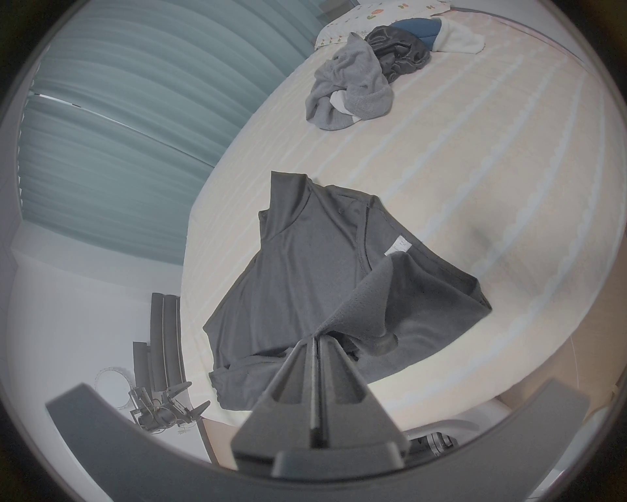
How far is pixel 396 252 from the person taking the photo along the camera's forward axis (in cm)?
19.8

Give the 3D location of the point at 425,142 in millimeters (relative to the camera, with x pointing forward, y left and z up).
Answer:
(200, -171, 164)

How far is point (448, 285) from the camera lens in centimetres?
14.9

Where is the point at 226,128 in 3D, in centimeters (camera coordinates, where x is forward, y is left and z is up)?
(110.3, 70.7, 100.0)

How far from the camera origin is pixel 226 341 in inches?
15.33

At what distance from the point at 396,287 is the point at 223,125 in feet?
5.280

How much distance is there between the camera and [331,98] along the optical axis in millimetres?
296

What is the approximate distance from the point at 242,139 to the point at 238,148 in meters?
0.081

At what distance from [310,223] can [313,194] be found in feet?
0.180

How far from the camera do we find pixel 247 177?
1.831ft

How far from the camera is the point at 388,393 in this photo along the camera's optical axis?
0.156m

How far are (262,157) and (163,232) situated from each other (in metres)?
1.952

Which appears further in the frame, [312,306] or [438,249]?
[312,306]

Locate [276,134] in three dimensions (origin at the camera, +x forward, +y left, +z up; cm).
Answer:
(51.7, 12.9, 41.0)

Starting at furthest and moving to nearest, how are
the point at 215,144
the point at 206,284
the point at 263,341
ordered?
1. the point at 215,144
2. the point at 206,284
3. the point at 263,341

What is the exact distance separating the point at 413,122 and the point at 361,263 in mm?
255

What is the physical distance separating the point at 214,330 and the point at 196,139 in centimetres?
147.6

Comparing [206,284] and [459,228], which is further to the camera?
[206,284]

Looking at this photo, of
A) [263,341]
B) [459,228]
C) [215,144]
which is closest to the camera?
[459,228]

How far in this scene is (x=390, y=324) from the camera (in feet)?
0.575

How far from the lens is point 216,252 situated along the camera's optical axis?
0.566 m

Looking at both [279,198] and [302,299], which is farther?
[279,198]

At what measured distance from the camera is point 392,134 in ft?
0.785
